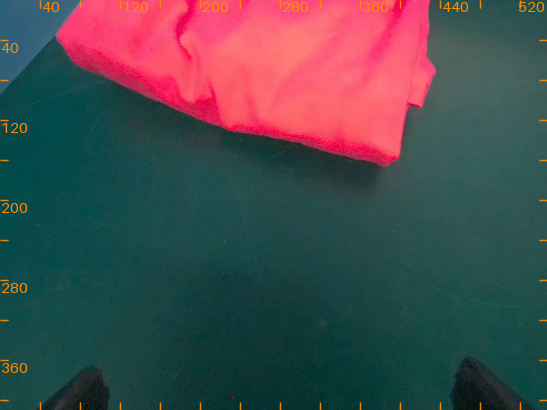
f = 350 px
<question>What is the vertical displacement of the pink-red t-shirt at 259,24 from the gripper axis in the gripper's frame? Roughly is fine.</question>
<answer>up 7 cm</answer>
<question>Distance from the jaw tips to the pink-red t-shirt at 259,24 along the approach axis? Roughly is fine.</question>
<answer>15 cm</answer>
